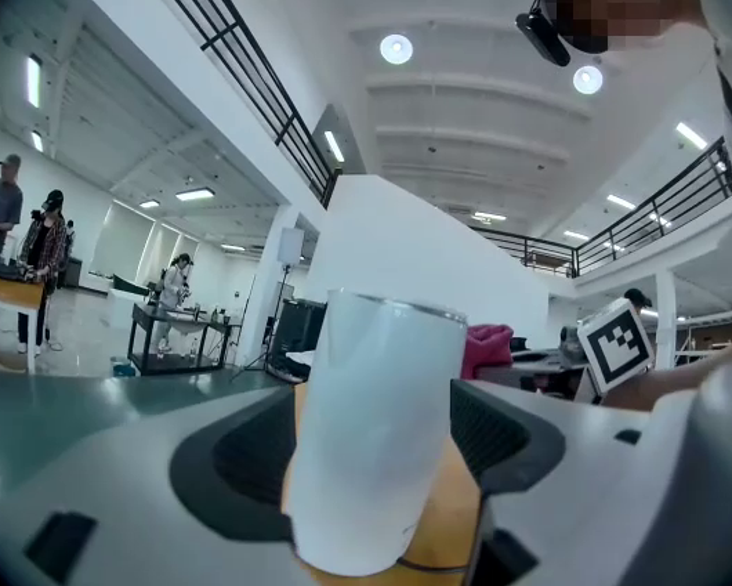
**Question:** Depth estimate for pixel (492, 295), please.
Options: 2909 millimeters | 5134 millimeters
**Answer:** 2909 millimeters

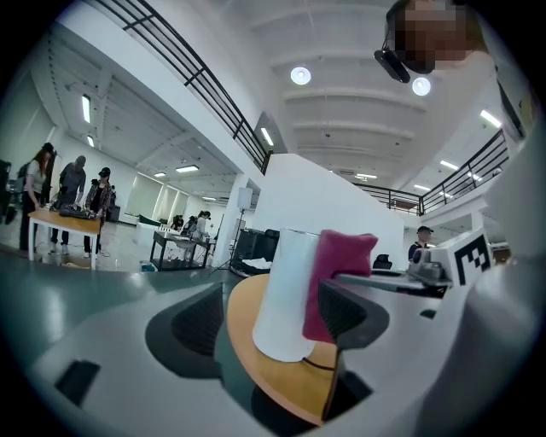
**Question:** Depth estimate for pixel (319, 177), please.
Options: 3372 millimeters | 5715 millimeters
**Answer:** 3372 millimeters

